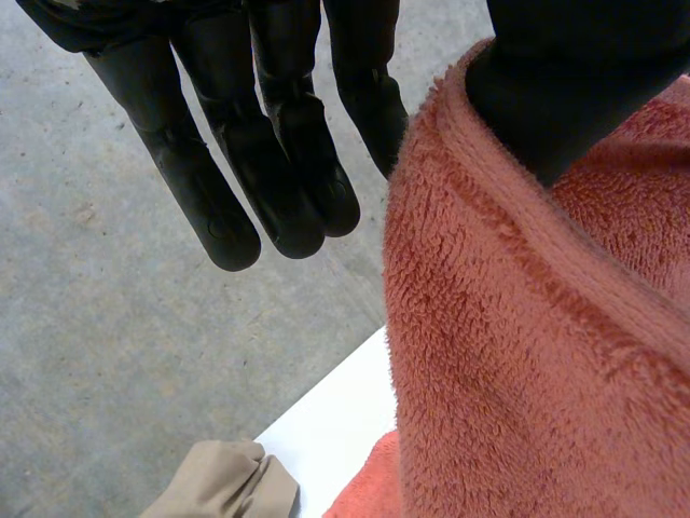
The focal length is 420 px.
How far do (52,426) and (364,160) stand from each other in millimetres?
607

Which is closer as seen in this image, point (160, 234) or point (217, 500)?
point (217, 500)

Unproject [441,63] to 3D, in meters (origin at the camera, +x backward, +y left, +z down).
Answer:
(-0.782, -0.177, -0.370)

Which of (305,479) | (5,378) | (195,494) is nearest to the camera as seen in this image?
(195,494)

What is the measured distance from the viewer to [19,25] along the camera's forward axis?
1.921ft

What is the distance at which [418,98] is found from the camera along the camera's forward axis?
762mm

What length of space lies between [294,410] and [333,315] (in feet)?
0.519

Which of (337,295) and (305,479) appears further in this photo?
(337,295)

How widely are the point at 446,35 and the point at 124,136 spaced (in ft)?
1.950

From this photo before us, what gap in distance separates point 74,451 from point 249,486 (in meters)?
0.342

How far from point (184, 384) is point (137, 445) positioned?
0.102 meters

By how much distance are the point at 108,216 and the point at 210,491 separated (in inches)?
16.64

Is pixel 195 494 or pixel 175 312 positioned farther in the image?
pixel 175 312

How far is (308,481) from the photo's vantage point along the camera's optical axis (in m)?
0.423

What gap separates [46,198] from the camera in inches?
22.89

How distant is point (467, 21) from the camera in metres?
0.805

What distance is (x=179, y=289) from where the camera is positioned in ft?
2.051

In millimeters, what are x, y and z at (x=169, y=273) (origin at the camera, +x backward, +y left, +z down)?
(-623, 260, 16)

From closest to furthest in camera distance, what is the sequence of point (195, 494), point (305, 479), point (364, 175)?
point (195, 494)
point (305, 479)
point (364, 175)

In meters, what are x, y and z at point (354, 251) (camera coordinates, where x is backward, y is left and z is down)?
(-0.710, -0.013, -0.018)

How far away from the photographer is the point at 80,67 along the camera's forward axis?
605 mm

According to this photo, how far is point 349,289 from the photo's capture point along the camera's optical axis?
0.704 metres

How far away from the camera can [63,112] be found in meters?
0.594
